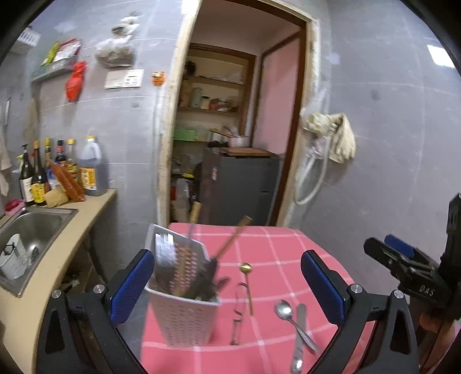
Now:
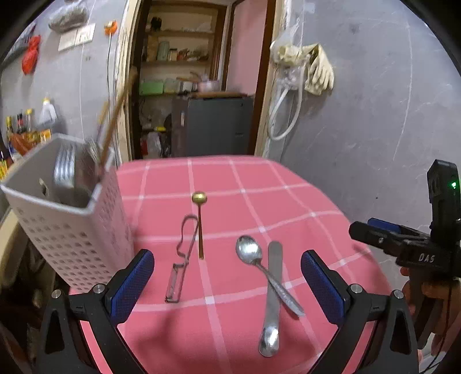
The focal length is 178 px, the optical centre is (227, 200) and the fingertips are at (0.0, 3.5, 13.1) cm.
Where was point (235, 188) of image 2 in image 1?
[272, 260]
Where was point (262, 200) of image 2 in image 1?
[292, 270]
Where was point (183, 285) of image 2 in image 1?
[241, 333]
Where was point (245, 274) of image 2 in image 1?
[281, 325]
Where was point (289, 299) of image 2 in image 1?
[309, 340]
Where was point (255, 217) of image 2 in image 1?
[287, 285]
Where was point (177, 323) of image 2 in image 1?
[239, 358]
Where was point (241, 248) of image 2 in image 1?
[279, 310]
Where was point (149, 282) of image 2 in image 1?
[216, 331]
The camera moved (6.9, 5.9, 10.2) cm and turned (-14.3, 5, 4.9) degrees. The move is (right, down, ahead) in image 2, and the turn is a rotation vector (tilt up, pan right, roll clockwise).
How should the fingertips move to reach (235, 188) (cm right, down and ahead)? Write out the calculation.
Match in image 1: (272, 260)
Lens distortion: too large to triangulate
Depth ≈ 36.7 cm
Right of the camera = (x - centre x) * depth / focal length = (235 - 227) * 36.7 / 178 = 1.6 cm
Down from the camera = (y - centre y) * depth / focal length = (188 - 200) * 36.7 / 178 = -2.5 cm
From the fingertips = (right, down, depth) - fingertips = (1.6, -2.5, 36.7) - (0.0, 3.5, 13.1) = (1.6, -6.0, 23.6) cm
Between the fingers? no
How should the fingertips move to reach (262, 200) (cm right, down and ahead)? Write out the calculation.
Match in image 1: (292, 270)
Lens distortion: too large to triangulate
Depth ≈ 34.6 cm
Right of the camera = (x - centre x) * depth / focal length = (262 - 227) * 34.6 / 178 = 6.8 cm
Down from the camera = (y - centre y) * depth / focal length = (200 - 200) * 34.6 / 178 = 0.0 cm
From the fingertips = (right, down, depth) - fingertips = (6.8, 0.0, 34.6) - (0.0, 3.5, 13.1) = (6.8, -3.5, 21.5) cm
Between the fingers? no
